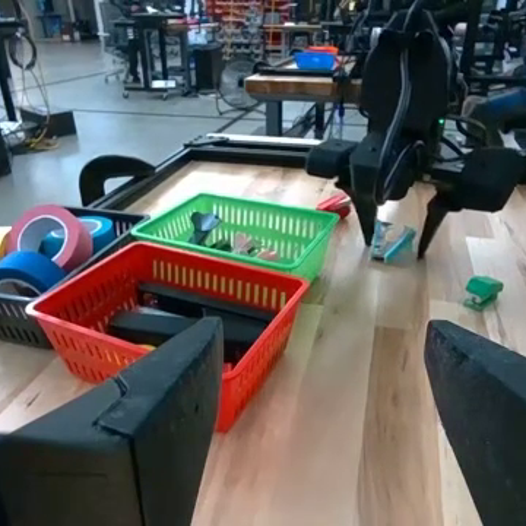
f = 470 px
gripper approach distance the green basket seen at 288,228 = 0.342 metres
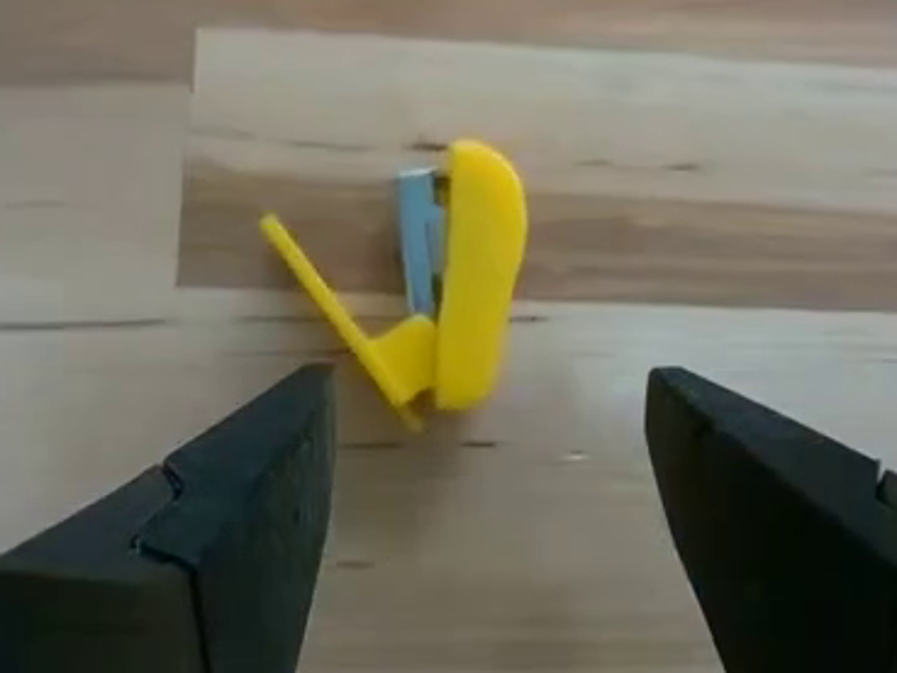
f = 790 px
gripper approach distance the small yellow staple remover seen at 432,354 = 0.014 metres
